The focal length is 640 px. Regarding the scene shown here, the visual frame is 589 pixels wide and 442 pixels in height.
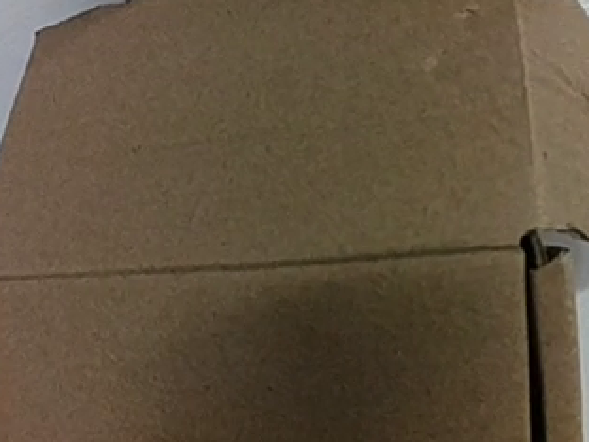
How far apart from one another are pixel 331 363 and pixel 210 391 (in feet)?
0.067

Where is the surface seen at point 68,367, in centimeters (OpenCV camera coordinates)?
(-4.0, 2.5, 10.6)

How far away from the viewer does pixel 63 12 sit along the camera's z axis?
18.4cm

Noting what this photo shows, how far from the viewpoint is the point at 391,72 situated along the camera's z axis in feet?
0.316

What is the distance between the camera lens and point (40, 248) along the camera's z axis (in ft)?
0.365

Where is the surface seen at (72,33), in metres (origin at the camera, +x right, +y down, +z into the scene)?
(-0.047, -0.038, 0.125)

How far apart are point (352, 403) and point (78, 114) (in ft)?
0.238

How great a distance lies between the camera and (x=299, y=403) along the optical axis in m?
0.092

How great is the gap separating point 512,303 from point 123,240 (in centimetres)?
6.2

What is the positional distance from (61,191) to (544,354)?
0.281 ft

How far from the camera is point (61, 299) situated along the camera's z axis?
0.108 metres

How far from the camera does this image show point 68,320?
0.107 meters

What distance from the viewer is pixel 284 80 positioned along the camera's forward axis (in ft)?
0.337

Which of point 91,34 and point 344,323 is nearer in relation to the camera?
point 344,323

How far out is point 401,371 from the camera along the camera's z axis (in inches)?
3.42

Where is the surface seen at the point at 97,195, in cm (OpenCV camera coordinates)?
(-3.5, -0.4, 11.0)

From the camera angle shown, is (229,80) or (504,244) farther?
(229,80)

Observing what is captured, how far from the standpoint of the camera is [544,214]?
0.274 ft

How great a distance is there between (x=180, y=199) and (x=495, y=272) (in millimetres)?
51
